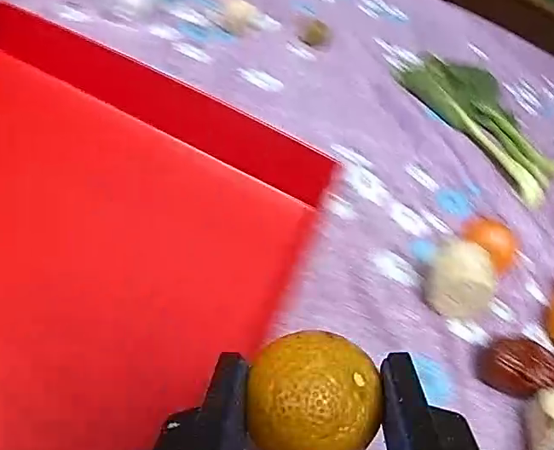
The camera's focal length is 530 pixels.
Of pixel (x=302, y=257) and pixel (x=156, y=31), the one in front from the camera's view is pixel (x=302, y=257).
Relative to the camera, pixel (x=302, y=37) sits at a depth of forty-four centimetres.
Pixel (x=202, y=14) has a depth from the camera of forty-two centimetres.
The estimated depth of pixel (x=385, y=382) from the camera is eleven centimetres.
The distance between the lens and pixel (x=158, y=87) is twenty-seven centimetres.
